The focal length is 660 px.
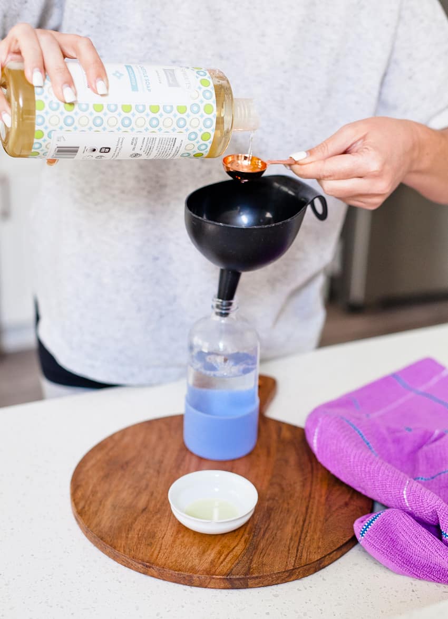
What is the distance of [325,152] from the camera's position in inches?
31.8

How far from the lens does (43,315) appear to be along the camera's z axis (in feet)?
3.90

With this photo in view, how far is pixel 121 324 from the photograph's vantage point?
109 cm

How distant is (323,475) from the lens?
86 cm

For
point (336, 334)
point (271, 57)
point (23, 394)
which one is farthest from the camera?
point (336, 334)

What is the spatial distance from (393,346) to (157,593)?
0.73m

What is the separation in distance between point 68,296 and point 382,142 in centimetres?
56

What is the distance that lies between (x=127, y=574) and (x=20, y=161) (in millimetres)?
2049

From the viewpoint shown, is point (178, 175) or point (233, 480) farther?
point (178, 175)

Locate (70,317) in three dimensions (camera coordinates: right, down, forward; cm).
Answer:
(-26, 1, 109)

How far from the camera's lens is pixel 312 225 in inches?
44.2

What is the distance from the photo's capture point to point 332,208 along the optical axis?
1.12m

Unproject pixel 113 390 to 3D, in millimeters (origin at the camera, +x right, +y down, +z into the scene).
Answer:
(-181, 133, 1074)

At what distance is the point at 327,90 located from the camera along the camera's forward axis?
104cm

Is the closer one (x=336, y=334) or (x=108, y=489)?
(x=108, y=489)

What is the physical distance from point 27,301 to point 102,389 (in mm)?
1691

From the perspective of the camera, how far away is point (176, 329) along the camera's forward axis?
1.11 meters

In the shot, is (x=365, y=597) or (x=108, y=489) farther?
(x=108, y=489)

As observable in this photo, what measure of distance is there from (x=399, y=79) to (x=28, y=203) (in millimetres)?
1802

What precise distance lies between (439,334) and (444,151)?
1.43 feet

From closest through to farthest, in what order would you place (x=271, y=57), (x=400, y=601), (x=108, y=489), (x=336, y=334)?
(x=400, y=601) → (x=108, y=489) → (x=271, y=57) → (x=336, y=334)

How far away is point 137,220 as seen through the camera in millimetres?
1026

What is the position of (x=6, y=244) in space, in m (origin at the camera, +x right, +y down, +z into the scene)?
(-0.85, -0.25, 2.55)
